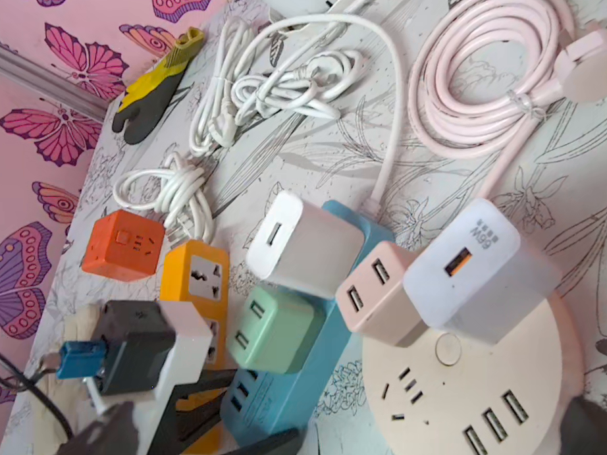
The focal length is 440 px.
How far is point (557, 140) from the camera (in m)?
0.257
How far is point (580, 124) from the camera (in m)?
0.251
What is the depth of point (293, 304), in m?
0.255
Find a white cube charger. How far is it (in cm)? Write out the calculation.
Location: (303, 241)
Endpoints: (285, 286), (324, 210)
Span in pixels = √((324 − 285)² + (286 − 210)²) = 85 px
True span ≈ 4.5 cm
Depth = focal length × true span ÷ span in pixels = 440 × 4.5 ÷ 85 = 23.3 cm
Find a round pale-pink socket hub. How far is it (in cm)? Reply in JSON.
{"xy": [466, 405], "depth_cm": 20.6}
